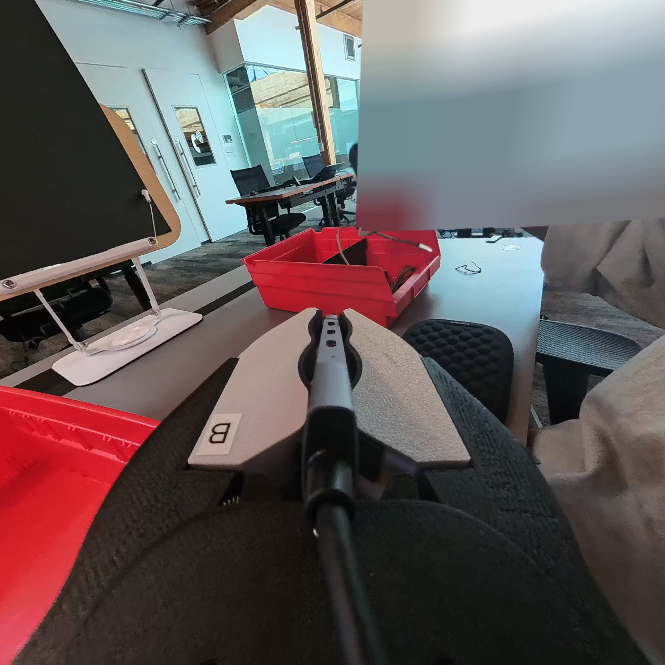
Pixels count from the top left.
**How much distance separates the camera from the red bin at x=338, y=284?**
41.3 centimeters

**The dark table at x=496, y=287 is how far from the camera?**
46.8 centimeters

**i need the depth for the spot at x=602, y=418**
20.2 centimeters

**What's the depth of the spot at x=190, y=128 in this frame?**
447.5 centimeters

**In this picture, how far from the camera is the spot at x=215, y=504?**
5.6 centimeters

